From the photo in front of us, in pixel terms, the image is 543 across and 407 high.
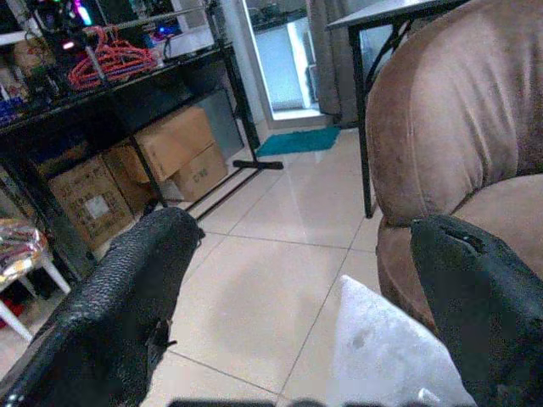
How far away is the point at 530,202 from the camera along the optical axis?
622mm

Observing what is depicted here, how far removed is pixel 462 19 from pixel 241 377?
979 millimetres

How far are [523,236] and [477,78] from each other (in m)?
0.32

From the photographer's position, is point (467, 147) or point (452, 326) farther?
point (467, 147)

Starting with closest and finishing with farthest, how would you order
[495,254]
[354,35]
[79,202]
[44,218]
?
1. [495,254]
2. [354,35]
3. [44,218]
4. [79,202]

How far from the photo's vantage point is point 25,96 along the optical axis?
1586 millimetres

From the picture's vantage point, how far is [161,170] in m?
1.65

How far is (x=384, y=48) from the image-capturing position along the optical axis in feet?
3.63

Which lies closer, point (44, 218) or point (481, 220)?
point (481, 220)

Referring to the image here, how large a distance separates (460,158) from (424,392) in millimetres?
428

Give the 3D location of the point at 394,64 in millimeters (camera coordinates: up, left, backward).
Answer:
(272, -232, -673)

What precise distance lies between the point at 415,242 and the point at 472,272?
0.088 ft

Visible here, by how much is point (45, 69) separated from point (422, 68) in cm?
150.0

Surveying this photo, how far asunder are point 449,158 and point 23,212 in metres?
1.62

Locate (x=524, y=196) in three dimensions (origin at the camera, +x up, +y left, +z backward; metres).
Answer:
(0.014, -0.467, -0.646)

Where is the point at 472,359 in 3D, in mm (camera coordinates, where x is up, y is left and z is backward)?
(-33, -41, -73)

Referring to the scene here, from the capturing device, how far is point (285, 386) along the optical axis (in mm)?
859

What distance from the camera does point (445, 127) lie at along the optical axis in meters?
0.63

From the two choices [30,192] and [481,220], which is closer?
[481,220]

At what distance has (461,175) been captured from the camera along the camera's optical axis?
0.66 meters

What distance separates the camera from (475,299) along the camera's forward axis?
70 millimetres

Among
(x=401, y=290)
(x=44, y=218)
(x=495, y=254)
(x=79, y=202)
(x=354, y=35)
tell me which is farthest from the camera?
(x=79, y=202)

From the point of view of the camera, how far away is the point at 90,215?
65.24 inches
